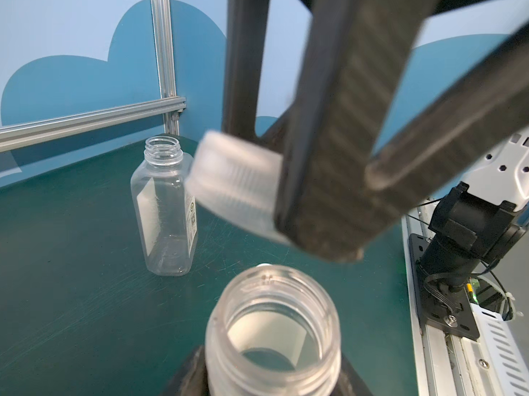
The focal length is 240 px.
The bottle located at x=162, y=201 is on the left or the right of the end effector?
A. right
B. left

B

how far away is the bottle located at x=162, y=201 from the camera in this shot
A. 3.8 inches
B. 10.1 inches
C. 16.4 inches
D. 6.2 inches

B

